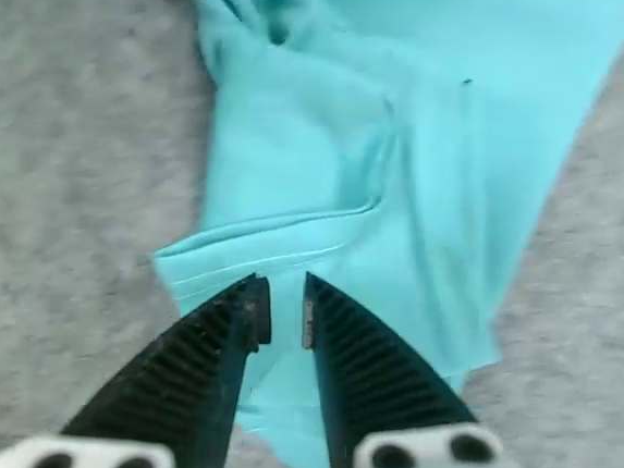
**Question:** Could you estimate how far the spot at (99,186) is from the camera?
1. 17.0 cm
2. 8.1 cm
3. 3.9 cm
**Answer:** 1

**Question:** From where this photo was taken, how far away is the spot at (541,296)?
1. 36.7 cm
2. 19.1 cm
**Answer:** 2

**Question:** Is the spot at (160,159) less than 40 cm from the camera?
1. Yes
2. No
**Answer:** 1

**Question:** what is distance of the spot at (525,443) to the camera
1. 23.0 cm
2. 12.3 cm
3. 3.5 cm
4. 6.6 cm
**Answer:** 1

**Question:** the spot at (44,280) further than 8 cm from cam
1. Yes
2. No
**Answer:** 1

